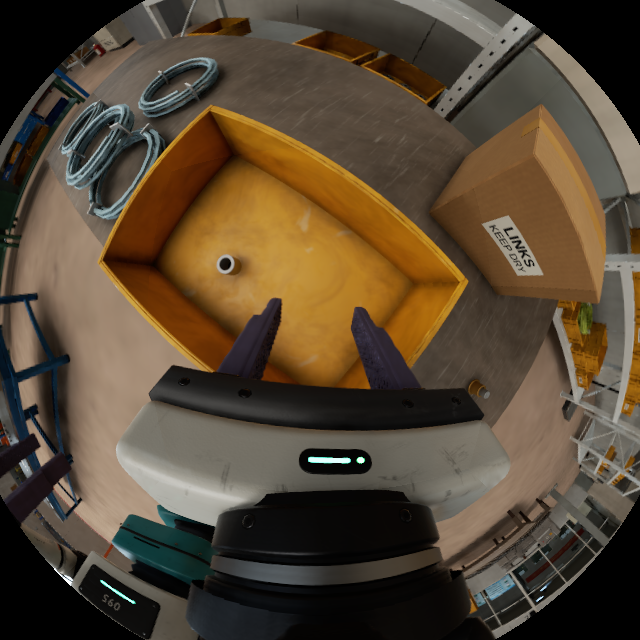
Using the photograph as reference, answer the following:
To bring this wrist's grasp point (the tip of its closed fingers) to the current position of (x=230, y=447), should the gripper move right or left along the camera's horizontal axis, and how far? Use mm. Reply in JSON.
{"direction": "left", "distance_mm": 21}

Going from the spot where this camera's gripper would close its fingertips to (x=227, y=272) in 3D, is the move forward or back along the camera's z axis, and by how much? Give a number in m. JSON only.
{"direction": "forward", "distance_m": 0.113}

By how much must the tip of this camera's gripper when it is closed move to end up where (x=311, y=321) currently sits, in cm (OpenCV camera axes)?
(-1.2, 0.8, 17.1)

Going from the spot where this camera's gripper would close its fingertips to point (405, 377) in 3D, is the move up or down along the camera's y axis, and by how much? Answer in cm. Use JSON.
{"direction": "down", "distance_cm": 3.6}

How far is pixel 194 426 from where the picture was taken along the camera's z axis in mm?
51

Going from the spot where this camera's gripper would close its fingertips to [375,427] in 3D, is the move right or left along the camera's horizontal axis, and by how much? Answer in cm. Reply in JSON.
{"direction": "right", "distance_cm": 2.0}

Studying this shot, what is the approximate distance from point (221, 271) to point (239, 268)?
1.47 inches

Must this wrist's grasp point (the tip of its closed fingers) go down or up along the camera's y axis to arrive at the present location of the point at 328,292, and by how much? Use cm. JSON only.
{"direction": "up", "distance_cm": 4.2}

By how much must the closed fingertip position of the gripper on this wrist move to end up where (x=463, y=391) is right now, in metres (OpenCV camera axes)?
(0.067, 0.038, -0.128)

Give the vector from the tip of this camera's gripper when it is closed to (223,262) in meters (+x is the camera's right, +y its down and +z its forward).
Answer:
(-0.157, -0.090, 0.123)

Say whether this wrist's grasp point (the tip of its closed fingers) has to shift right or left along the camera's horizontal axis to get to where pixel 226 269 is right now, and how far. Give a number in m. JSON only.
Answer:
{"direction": "left", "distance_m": 0.157}

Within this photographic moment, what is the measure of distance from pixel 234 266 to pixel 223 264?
0.097 ft

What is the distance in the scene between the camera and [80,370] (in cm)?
101.0

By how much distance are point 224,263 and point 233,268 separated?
1.25 inches

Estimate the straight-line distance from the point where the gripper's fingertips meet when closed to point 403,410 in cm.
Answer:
14.7

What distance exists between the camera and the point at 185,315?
0.981ft

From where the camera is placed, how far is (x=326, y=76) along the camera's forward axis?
12.01 inches

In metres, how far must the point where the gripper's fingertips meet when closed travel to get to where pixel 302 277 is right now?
0.18

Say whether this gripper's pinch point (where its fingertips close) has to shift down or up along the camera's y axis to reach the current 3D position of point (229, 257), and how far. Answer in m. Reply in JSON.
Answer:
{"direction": "up", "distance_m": 0.093}

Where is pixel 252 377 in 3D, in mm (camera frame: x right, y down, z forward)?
(-32, 28, 99)
